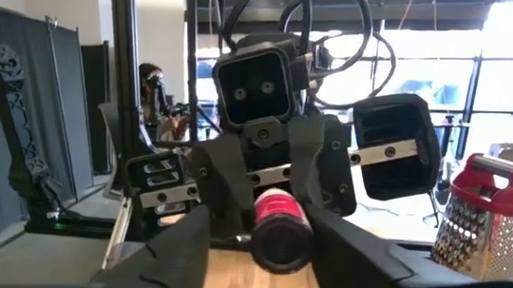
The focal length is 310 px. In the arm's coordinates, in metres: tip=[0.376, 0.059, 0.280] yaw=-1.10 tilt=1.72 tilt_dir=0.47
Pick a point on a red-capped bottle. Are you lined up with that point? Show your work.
Red-capped bottle: pixel (281, 233)
Where the gripper would land if it went straight down: (264, 220)
Gap right in the image ~ 0.003 m
Gap up in the image ~ -0.021 m
Image right, in the arm's axes = (cos(yaw), sin(yaw)) = (cos(-1.10), sin(-1.10)) = (0.454, -0.891)
Image up, in the arm's axes = (-sin(yaw), cos(yaw)) = (0.891, 0.454)
Move = gap right * image right + gap up * image up = 0.003 * (0.454, -0.891) + (-0.021) * (0.891, 0.454) = (-0.017, -0.012) m
Target = tip + move = (0.376, 0.059) + (-0.017, -0.012) = (0.359, 0.047) m
Distance to move = sqrt((-0.017)**2 + (-0.012)**2) = 0.021 m
Lined up (within 0.02 m)? 0.021 >= 0.02, so no
